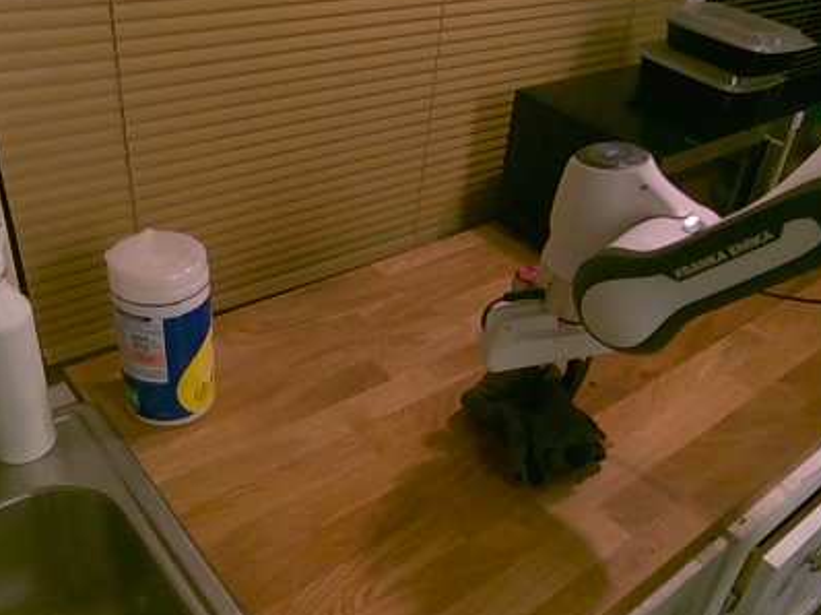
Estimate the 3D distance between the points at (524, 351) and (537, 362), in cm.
2.7
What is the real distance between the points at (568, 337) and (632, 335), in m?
0.199
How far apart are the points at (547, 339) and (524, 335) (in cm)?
2.8
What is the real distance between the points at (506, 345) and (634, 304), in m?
0.213
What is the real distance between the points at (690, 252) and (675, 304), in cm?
4.7
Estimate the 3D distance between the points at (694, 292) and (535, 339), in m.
0.248
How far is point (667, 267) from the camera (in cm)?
65.6
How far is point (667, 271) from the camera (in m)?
0.657
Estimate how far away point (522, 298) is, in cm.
85.6
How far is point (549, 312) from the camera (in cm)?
86.4
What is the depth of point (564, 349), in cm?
90.3
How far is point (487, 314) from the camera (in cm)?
85.9
